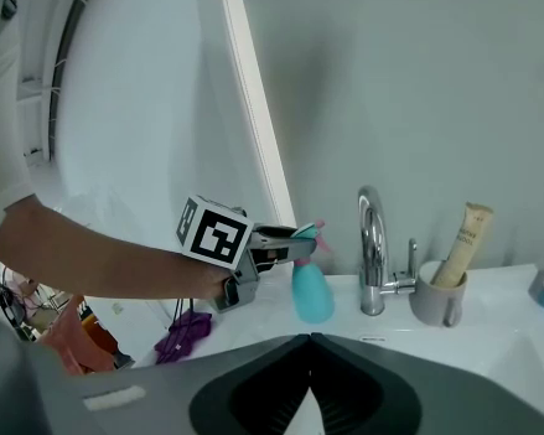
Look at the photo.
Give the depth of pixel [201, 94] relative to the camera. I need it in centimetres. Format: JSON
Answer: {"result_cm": 44.5}
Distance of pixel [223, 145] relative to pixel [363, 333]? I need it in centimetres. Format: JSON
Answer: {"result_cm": 52.2}
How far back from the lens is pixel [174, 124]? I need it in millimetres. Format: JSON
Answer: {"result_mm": 522}
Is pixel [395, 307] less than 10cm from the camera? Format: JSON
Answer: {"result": false}
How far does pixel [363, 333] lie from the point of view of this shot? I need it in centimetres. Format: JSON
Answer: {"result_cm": 28.0}
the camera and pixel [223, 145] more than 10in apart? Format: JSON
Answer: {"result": true}
